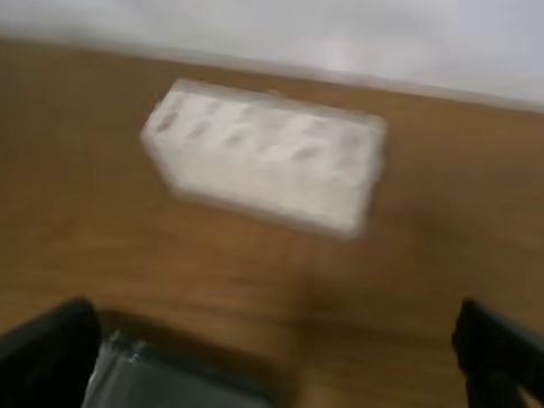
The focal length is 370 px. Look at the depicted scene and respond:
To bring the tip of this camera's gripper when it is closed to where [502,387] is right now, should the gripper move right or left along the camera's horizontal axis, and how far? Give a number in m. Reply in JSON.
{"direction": "right", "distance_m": 0.046}

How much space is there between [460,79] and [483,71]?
22mm

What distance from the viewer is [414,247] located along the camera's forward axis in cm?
31.9

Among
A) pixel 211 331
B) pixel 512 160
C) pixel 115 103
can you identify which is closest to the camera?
pixel 211 331

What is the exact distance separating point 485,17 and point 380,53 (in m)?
0.100

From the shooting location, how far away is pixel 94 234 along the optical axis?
14.10 inches

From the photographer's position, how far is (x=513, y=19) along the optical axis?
0.323 m

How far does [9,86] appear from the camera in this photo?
1.624 ft

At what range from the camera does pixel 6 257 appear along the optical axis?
35.4cm

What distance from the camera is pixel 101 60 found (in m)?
0.506

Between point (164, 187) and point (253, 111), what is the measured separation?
13.8cm

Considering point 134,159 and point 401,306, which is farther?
point 134,159

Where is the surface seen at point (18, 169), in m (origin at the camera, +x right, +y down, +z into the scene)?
(-0.282, -0.038, 0.414)

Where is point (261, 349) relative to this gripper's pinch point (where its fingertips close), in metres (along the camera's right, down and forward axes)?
(-0.010, 0.083, 0.189)

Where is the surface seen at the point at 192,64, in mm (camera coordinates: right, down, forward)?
(-104, -182, 483)

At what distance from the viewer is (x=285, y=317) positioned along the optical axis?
29.8 cm

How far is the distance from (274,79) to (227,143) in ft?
0.643

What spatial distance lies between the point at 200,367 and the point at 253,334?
47 mm

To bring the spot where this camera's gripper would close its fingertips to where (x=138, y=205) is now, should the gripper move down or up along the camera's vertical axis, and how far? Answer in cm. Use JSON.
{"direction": "up", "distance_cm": 2.8}

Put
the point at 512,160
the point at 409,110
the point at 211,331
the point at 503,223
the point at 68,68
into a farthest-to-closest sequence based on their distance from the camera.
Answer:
the point at 68,68, the point at 409,110, the point at 512,160, the point at 503,223, the point at 211,331

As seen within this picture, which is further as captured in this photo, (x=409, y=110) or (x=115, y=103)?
(x=115, y=103)

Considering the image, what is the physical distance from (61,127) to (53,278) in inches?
7.82

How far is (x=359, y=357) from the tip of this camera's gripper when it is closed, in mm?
209

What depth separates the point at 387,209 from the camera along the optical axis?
1.124 feet

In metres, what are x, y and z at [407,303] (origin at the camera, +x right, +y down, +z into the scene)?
(0.109, 0.080, 0.294)

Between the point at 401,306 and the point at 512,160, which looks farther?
the point at 512,160

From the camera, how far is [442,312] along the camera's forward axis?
0.288 m
